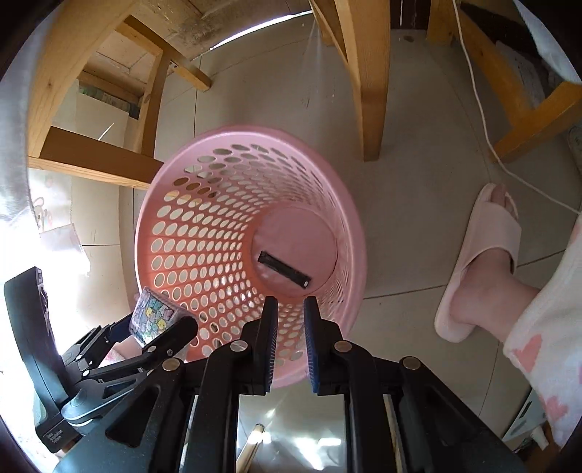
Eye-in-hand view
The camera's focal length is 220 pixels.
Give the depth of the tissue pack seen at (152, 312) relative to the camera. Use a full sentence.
From the lens, the tissue pack seen at (152, 312) is about 163 mm away.
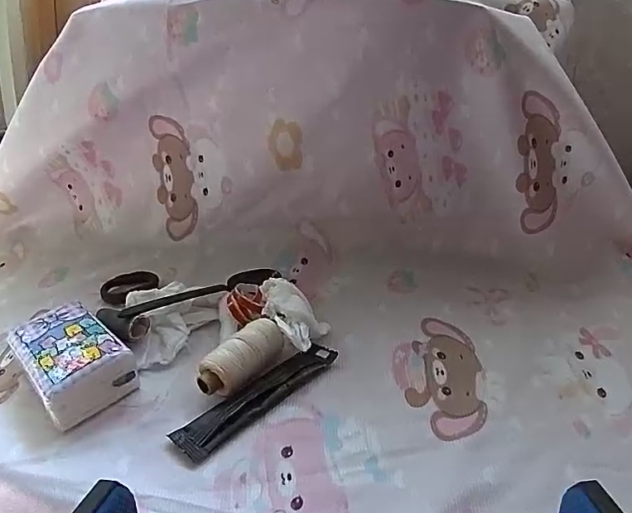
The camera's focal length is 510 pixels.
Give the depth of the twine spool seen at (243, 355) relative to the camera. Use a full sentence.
From the lens, the twine spool seen at (243, 355) is about 256 mm away.
